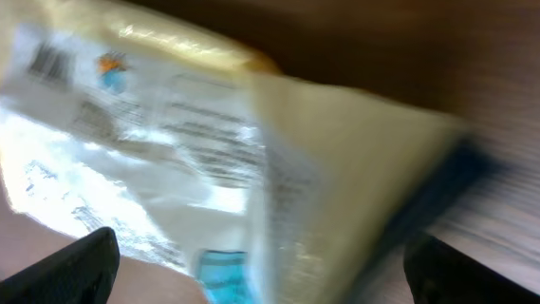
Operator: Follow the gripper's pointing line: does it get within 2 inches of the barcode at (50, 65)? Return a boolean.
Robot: False
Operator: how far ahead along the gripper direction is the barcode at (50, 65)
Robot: 2.5 inches
